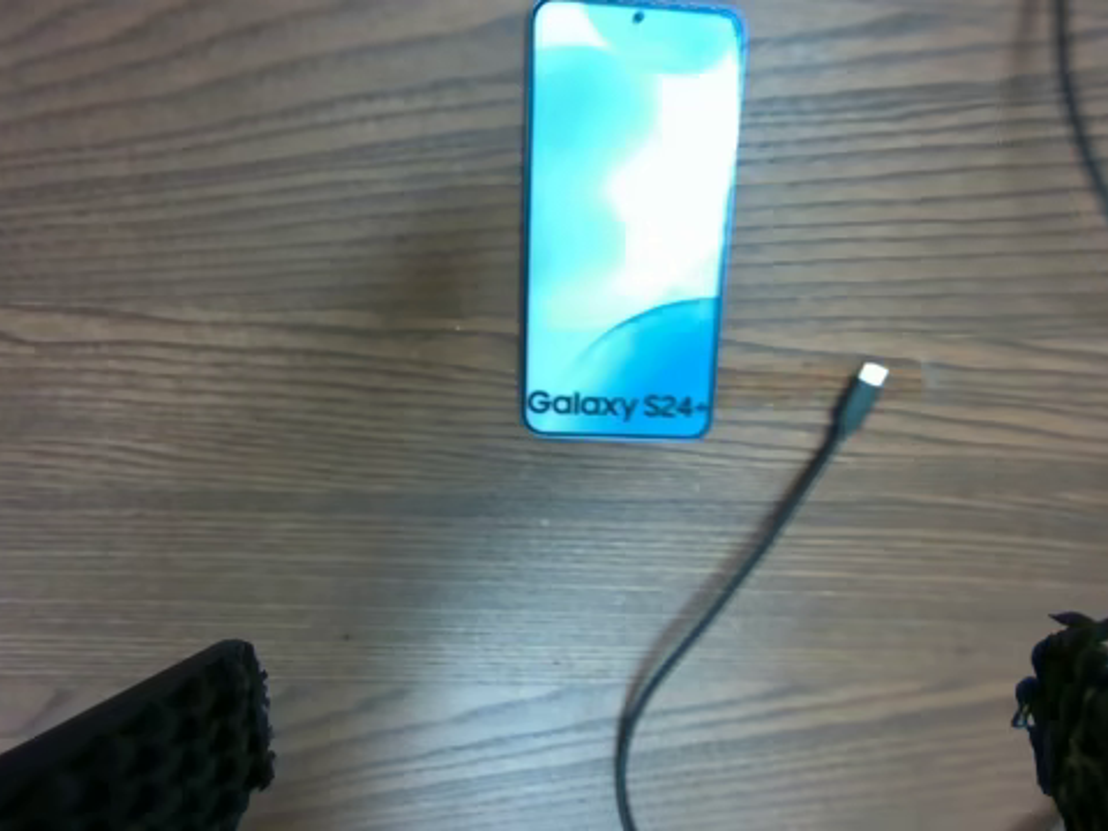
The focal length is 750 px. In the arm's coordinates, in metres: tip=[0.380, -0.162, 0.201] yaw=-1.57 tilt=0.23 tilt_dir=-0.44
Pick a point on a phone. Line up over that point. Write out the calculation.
Phone: at (633, 61)
Going straight down, the gripper lands at: (574, 372)
Error right in the picture ≈ 0.021 m
Error up in the picture ≈ 0.112 m
Picture right, in the arm's axes = (cos(yaw), sin(yaw)) = (cos(-1.57), sin(-1.57)) = (0.001, -1.000)
Picture up, in the arm's axes = (-sin(yaw), cos(yaw)) = (1.000, 0.001)
Move = error right × picture right + error up × picture up = 0.021 × (0.001, -1.000) + 0.112 × (1.000, 0.001) = (0.112, -0.021) m
Goal = tip + move = (0.380, -0.162) + (0.112, -0.021) = (0.492, -0.183) m
Length of the move = √(0.112² + (-0.021)²) = 0.114 m
Lined up before moving (within 0.02 m)? 0.114 ≥ 0.02, so no
